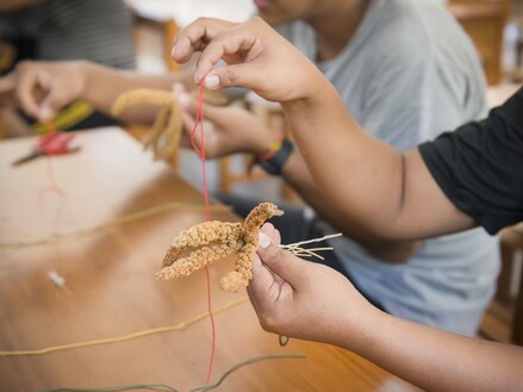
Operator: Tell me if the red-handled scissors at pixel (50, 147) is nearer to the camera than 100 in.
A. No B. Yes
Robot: B
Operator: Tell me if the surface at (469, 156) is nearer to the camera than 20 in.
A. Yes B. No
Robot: B
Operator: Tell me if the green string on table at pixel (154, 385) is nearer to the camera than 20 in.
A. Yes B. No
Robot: B
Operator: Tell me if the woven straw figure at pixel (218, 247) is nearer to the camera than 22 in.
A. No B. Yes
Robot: A
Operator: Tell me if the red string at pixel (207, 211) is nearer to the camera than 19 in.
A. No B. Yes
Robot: A
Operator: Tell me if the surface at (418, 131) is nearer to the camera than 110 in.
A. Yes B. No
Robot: A
